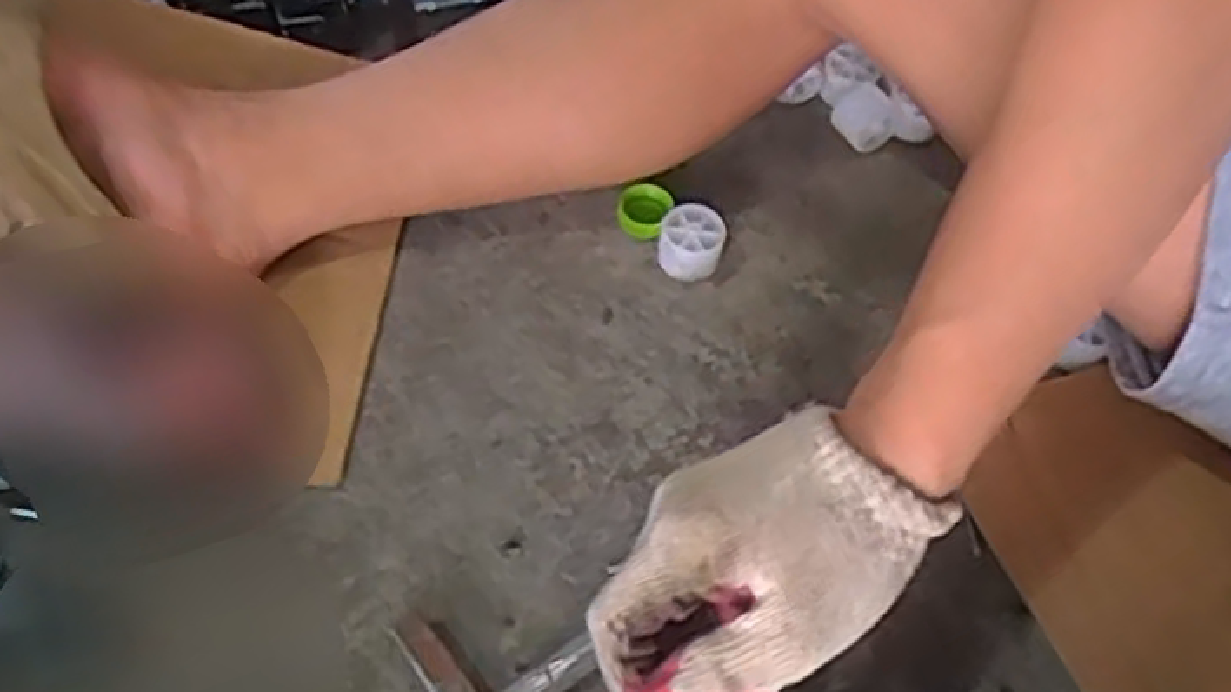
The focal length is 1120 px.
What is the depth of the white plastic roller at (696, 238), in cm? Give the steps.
Endpoints: (690, 202), (690, 283)
True span ≈ 4.4 cm
Span in the image = 283 − 202 = 81 px
Distance from the camera = focal length × true span / span in the image = 1120 × 4.4 / 81 = 60.8 cm
